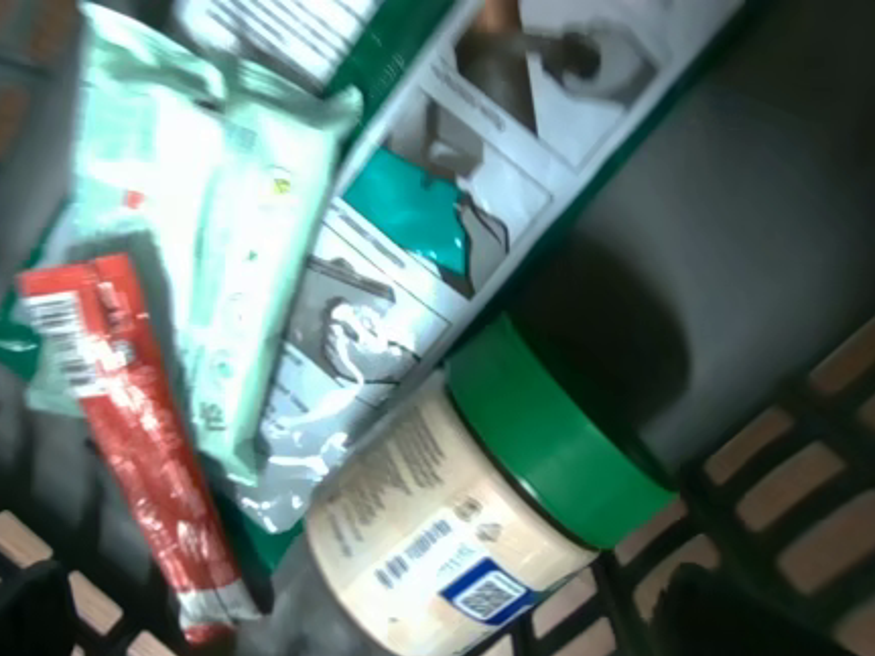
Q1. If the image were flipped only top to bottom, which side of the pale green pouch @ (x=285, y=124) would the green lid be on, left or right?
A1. right

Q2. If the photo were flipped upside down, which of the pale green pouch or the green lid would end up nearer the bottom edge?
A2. the pale green pouch

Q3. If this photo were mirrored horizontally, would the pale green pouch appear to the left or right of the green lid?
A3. right

